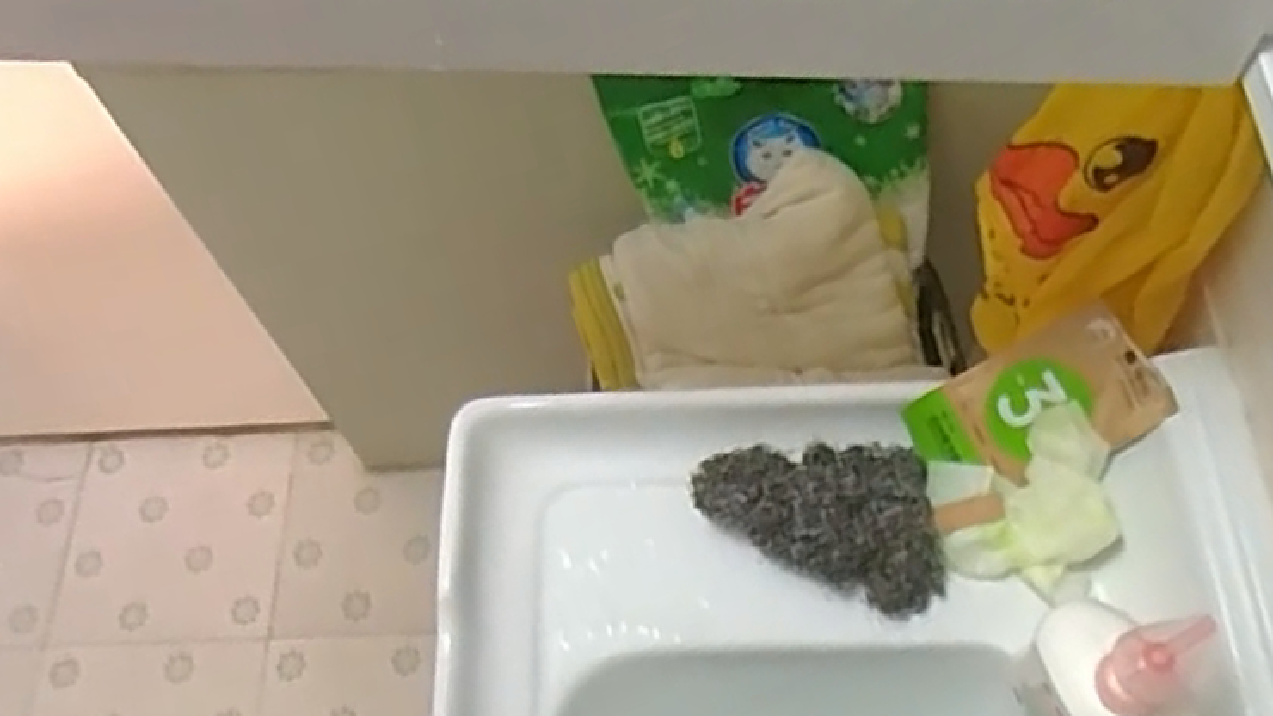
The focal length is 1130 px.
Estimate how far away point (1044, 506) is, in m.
0.656
